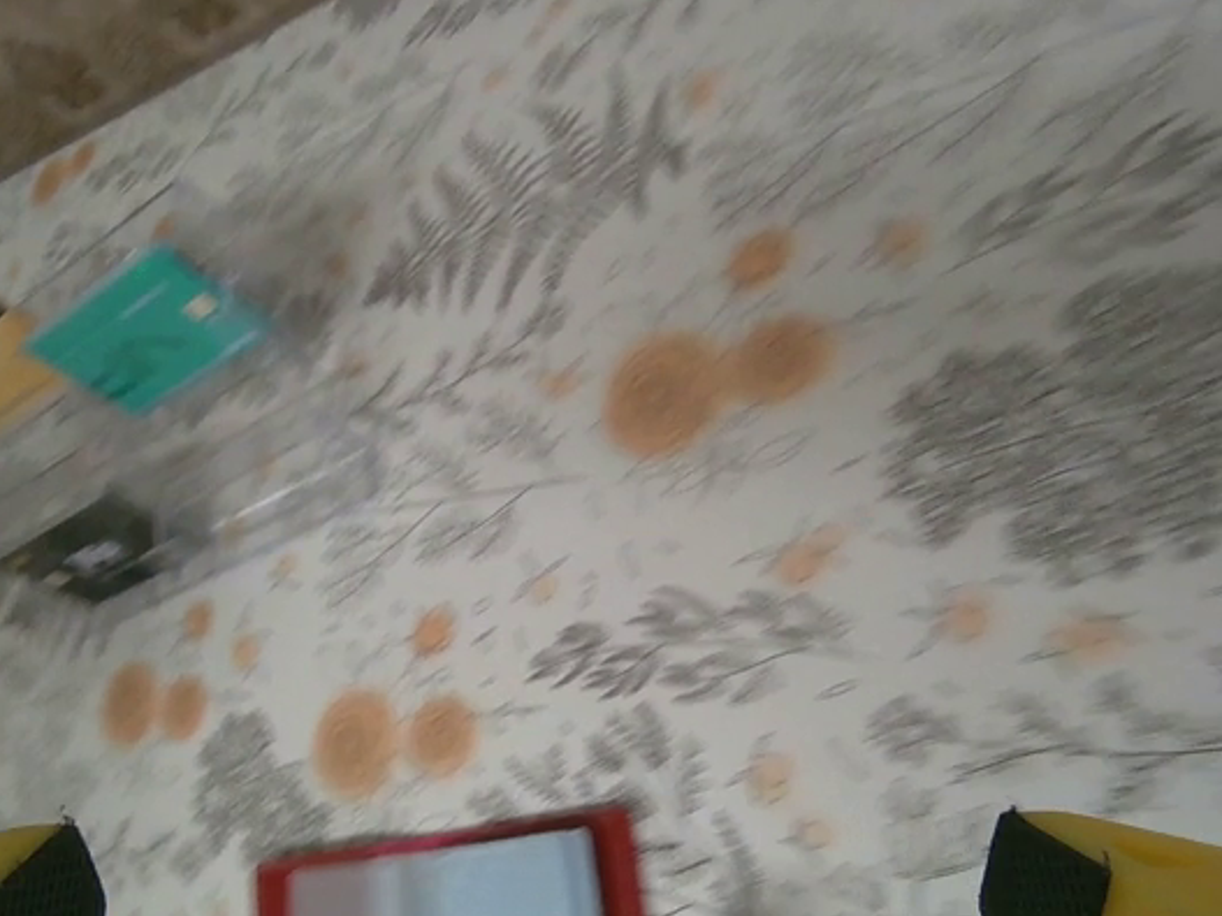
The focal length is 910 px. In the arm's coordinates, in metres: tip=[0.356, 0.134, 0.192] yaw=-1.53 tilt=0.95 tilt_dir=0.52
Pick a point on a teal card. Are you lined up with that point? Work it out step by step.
Teal card: at (158, 321)
Where the gripper would land, going straight down: (912, 856)
Gap right in the image ≈ -0.231 m
Gap up in the image ≈ 0.201 m
Image right, in the arm's axes = (cos(yaw), sin(yaw)) = (cos(-1.53), sin(-1.53)) = (0.041, -0.999)
Image up, in the arm's axes = (-sin(yaw), cos(yaw)) = (0.999, 0.041)
Move = gap right × image right + gap up × image up = -0.231 × (0.041, -0.999) + 0.201 × (0.999, 0.041) = (0.191, 0.239) m
Target = tip + move = (0.356, 0.134) + (0.191, 0.239) = (0.547, 0.373) m
Length of the move = √(0.191² + 0.239²) = 0.306 m
Lined up (within 0.02 m)? 0.306 ≥ 0.02, so no
